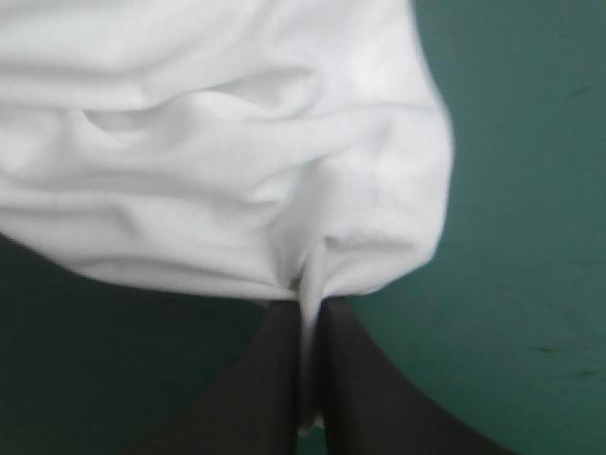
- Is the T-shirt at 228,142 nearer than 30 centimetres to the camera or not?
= yes
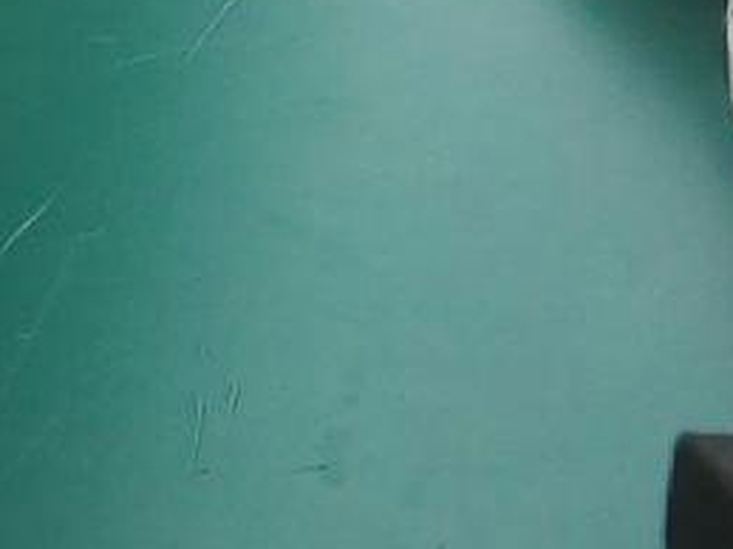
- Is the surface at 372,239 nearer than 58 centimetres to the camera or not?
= yes
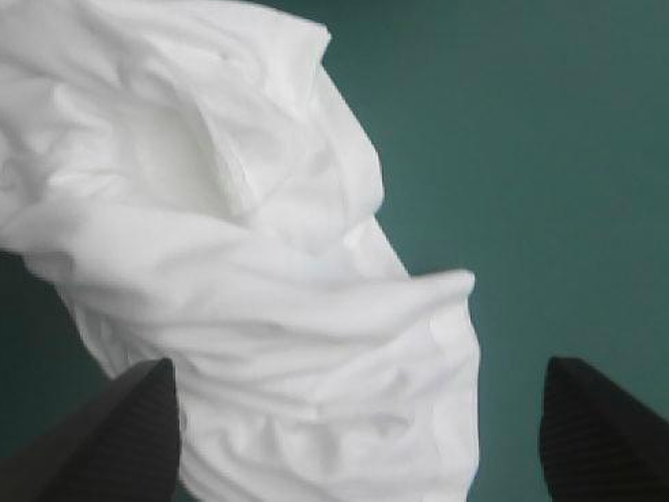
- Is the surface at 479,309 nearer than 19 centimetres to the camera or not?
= no
